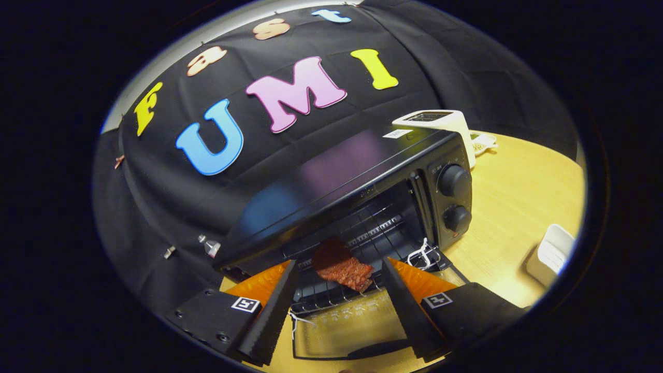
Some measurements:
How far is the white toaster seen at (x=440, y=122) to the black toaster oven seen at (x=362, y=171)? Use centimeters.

25.6 cm.

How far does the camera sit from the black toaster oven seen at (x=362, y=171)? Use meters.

0.154 m.

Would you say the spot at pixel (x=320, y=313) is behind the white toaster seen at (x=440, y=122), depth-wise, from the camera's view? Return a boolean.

False

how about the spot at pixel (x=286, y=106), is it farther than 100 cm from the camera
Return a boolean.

False

